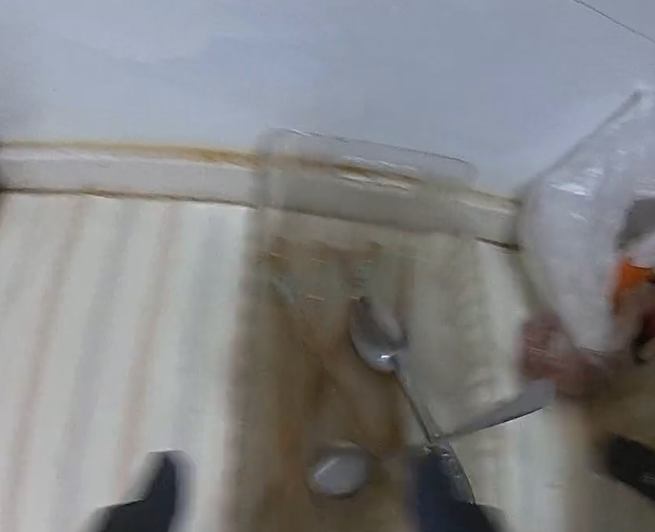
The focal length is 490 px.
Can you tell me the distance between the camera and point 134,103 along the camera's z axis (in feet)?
1.005

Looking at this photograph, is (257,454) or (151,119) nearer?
(257,454)

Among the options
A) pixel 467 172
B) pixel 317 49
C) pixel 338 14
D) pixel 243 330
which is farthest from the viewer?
pixel 467 172

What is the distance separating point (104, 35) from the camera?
0.253 m

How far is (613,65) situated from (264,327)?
29.7cm

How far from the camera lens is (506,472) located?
0.310 meters

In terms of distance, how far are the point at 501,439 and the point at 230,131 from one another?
296mm

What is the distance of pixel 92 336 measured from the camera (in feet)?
1.000

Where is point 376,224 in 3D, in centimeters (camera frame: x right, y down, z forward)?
(3.9, -3.4, 39.1)

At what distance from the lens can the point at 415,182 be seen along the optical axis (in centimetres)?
36.3

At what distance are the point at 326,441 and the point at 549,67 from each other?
28.1 centimetres

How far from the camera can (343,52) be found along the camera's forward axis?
274 mm

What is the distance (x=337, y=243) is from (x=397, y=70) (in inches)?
5.69

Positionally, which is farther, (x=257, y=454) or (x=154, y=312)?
(x=154, y=312)

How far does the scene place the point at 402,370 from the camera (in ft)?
1.098

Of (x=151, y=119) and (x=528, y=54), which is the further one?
(x=151, y=119)

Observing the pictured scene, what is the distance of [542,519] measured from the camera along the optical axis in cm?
29.5

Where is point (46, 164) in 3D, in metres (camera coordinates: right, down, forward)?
(-0.222, -0.089, 0.337)

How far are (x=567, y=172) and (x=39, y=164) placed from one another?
39.1cm

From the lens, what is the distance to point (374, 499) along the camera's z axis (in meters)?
0.286

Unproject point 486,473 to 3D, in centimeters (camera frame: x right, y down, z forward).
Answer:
(11.5, 14.3, 30.7)

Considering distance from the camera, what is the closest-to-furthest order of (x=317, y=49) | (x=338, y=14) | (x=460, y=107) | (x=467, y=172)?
(x=338, y=14) < (x=317, y=49) < (x=460, y=107) < (x=467, y=172)

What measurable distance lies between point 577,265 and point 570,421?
0.146 m
